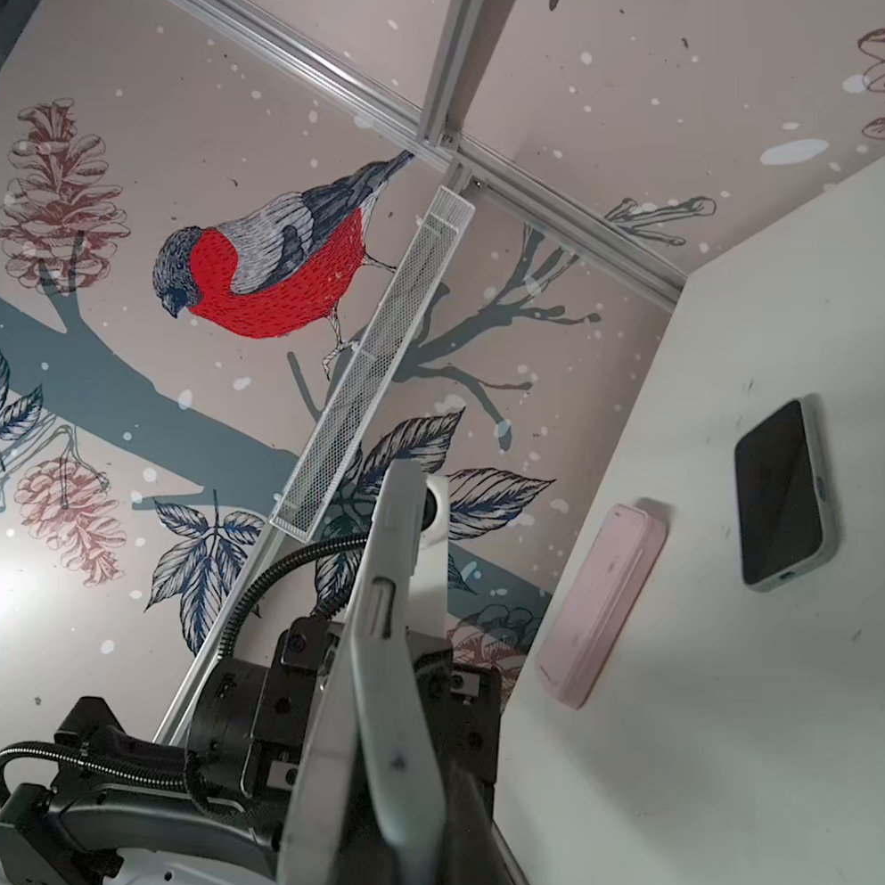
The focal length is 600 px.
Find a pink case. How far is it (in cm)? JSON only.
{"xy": [577, 644], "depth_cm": 61.5}
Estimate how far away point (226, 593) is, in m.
0.800
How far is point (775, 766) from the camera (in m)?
0.376
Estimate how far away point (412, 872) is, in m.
0.075
